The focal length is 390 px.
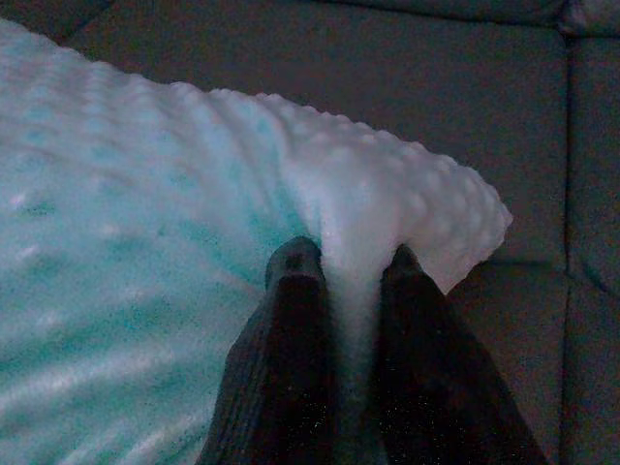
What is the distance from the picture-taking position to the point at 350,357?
2.96 inches

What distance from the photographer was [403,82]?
38.9 cm

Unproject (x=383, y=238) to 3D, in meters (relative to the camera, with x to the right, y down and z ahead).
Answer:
(0.016, 0.002, 0.083)

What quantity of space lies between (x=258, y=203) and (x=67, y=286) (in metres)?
0.048

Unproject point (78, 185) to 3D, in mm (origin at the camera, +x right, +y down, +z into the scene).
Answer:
(-56, -10, 95)

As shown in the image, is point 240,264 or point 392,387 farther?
point 240,264

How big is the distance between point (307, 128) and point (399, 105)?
0.278 m

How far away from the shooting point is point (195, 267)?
9.4 centimetres

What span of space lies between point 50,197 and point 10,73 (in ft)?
0.258

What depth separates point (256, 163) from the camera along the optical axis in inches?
4.45

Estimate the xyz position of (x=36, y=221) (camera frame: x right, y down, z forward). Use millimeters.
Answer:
(-62, -1, 88)

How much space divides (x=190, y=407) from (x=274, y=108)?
0.327ft

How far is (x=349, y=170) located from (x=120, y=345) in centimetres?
6.7

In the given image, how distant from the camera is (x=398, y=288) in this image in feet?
0.232

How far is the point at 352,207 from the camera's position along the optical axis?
0.282 ft

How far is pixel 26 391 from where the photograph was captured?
0.081 meters

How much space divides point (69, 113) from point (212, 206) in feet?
0.192

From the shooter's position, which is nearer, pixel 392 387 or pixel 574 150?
pixel 392 387

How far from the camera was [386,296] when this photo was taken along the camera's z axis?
72 millimetres

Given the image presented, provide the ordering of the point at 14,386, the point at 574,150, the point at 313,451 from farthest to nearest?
1. the point at 574,150
2. the point at 14,386
3. the point at 313,451

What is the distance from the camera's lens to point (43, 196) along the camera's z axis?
91mm

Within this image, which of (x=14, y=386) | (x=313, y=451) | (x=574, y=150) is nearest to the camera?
(x=313, y=451)
